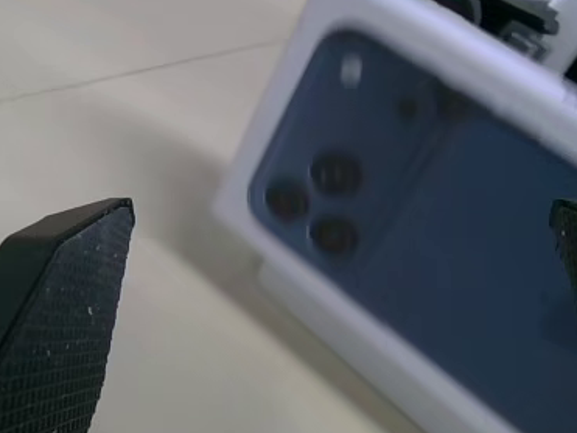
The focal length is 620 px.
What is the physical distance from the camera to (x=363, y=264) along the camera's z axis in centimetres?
20.0

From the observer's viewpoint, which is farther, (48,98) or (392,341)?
(48,98)

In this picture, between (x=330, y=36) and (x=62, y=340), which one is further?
(x=330, y=36)

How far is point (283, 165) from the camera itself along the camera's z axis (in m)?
0.202

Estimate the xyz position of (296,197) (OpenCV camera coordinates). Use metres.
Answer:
(0.002, -0.007, 0.204)

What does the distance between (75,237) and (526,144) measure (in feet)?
0.405

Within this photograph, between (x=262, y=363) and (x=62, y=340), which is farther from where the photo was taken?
(x=262, y=363)

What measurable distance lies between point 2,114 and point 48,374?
0.755 ft

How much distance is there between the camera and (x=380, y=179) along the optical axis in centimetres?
18.6

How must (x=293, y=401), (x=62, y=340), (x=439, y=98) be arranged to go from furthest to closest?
(x=293, y=401), (x=439, y=98), (x=62, y=340)

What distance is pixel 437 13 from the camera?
16.6cm

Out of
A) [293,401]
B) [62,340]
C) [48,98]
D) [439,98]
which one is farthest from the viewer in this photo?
[48,98]

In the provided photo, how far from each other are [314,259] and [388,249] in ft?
0.092

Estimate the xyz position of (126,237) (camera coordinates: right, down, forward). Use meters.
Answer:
(-0.027, 0.003, 0.103)

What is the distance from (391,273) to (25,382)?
143mm

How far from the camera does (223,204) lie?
0.221 metres

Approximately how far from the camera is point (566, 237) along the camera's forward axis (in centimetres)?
9.9

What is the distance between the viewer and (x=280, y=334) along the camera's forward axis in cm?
23.8

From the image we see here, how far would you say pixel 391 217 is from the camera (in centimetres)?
18.8

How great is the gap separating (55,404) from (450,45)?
0.133 m

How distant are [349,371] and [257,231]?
0.066 m

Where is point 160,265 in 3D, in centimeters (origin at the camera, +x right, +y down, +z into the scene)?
(-4.9, 1.9, 23.8)

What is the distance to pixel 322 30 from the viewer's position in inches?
7.02
